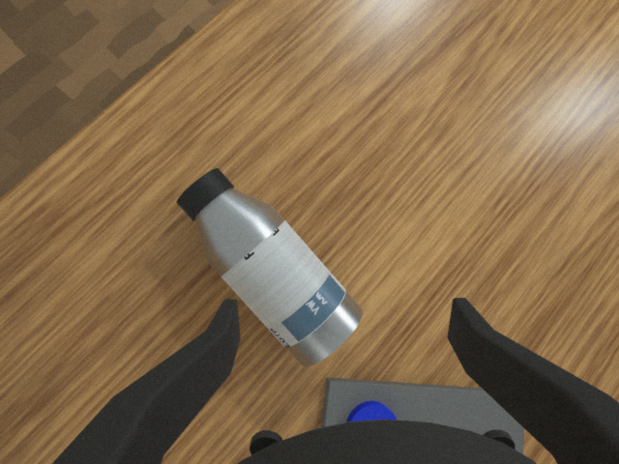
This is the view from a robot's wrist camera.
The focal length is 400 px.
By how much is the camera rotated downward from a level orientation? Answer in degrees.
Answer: Roughly 77 degrees.
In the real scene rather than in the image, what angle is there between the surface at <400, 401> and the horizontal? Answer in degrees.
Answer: Roughly 0 degrees.
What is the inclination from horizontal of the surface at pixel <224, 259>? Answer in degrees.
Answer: Roughly 44 degrees.
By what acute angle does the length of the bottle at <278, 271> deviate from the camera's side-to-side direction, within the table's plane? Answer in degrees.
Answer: Roughly 48 degrees.
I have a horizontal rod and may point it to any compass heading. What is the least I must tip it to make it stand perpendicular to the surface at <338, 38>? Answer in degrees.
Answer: Roughly 90 degrees.
